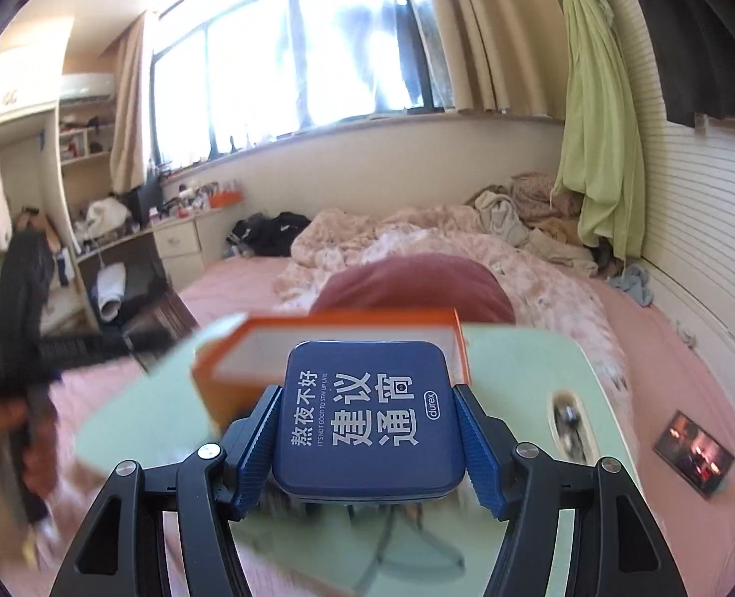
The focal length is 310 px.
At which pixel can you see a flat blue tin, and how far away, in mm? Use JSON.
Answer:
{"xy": [369, 414], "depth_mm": 98}

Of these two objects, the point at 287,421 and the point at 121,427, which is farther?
the point at 121,427

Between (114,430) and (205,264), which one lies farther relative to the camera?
(205,264)

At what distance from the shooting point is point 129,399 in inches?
11.57

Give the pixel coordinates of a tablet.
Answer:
[694,452]

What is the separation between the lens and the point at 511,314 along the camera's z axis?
455 millimetres

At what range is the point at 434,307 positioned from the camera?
0.439 m

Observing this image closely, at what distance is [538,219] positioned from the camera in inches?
42.05

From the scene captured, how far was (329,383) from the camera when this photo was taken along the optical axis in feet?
0.353

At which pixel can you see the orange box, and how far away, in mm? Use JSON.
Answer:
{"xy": [212, 386], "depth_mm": 228}

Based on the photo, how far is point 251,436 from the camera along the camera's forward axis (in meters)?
0.079

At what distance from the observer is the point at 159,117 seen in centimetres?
161.9

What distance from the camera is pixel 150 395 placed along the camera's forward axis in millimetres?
303

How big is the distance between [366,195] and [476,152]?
56.6 cm

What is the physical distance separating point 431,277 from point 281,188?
133.3cm

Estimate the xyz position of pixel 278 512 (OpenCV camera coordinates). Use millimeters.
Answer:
(-63, 152, 172)

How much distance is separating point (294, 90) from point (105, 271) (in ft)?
5.409

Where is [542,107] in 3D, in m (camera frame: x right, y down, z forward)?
(0.743, -0.825, 0.962)

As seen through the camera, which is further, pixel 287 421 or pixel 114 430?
pixel 114 430

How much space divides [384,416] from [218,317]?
0.959 meters
